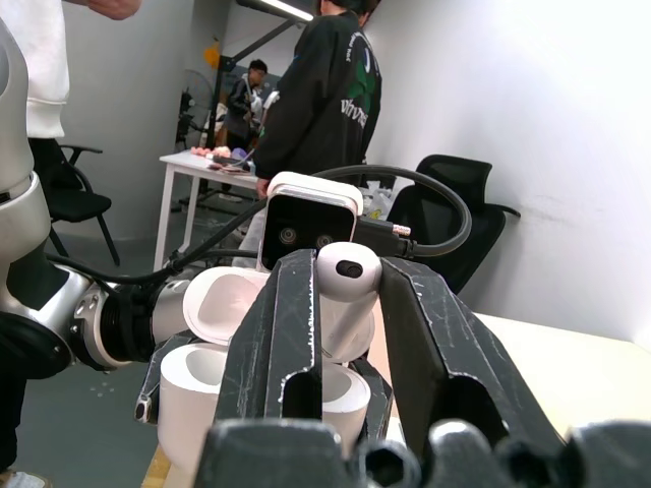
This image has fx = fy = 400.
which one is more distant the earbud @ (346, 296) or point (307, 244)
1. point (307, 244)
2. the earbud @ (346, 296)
1. point (307, 244)
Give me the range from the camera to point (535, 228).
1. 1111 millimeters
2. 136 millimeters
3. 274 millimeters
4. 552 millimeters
1. 1111 millimeters
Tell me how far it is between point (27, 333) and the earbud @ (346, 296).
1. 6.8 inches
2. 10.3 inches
2. 10.3 inches
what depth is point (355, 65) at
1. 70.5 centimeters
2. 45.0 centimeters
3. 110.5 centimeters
3. 110.5 centimeters
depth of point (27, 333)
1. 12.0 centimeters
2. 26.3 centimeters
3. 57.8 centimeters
2. 26.3 centimeters
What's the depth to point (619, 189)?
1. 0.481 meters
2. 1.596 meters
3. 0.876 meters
3. 0.876 meters
